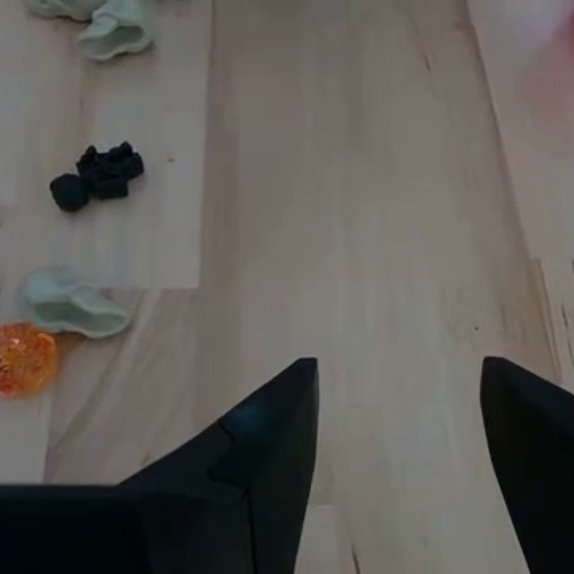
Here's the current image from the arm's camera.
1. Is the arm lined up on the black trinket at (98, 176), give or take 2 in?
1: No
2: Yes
1
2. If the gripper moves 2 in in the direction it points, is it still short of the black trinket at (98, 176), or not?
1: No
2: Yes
2
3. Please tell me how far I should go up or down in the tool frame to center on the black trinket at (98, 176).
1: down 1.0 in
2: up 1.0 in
2
